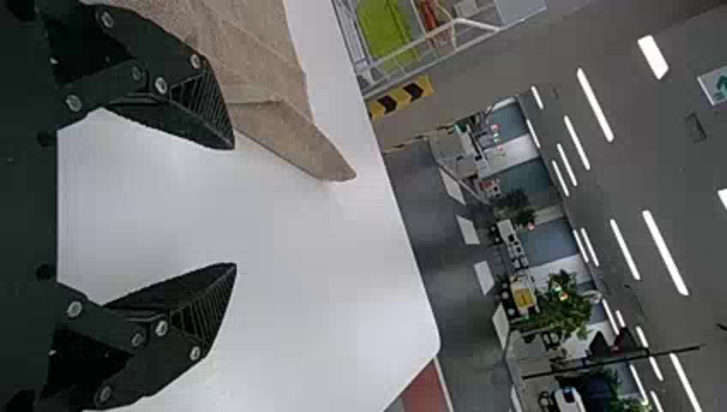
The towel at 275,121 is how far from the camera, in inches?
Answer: 16.1 in
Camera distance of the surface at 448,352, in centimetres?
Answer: 356.3 cm
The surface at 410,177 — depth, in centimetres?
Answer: 472.6 cm
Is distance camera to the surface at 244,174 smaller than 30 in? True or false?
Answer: true
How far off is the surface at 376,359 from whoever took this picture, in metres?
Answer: 0.456 m
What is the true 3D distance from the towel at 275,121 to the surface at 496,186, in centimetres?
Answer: 1302.5 cm
